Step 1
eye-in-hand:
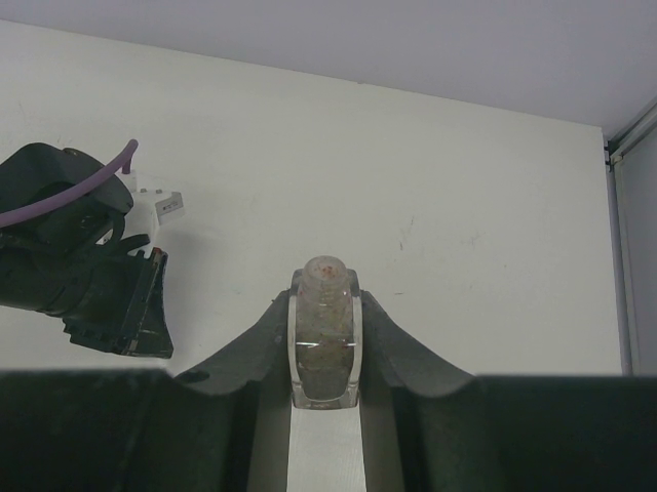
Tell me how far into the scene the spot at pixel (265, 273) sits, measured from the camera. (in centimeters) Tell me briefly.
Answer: Somewhere near 53.1 centimeters.
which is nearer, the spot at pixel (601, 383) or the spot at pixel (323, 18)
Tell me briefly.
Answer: The spot at pixel (601, 383) is closest.
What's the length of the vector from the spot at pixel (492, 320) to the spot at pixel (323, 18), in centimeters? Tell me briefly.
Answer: Somewhere around 48.5 centimeters.
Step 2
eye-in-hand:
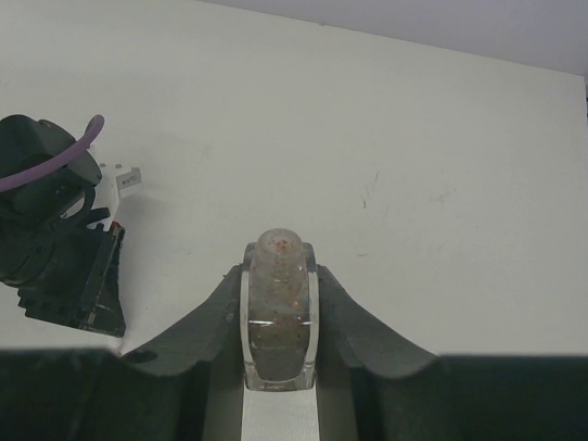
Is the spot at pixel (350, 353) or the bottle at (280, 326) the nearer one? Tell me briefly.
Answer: The spot at pixel (350, 353), it seems.
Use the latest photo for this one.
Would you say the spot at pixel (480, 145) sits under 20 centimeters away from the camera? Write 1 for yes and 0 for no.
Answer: 0
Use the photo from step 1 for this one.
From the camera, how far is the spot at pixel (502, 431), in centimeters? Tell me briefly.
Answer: Somewhere near 3.1 centimeters.
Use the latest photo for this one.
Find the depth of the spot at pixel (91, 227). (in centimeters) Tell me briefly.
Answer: Roughly 38.3 centimeters from the viewpoint.
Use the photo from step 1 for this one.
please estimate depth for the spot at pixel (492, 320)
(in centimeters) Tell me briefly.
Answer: 51.3 centimeters.
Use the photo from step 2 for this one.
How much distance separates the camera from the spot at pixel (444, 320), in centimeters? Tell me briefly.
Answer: Roughly 48.9 centimeters.
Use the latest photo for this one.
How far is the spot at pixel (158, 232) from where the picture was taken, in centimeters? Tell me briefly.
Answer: Estimated at 51.2 centimeters.
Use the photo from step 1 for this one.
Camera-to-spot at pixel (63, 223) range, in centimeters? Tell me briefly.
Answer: Its depth is about 26.3 centimeters.
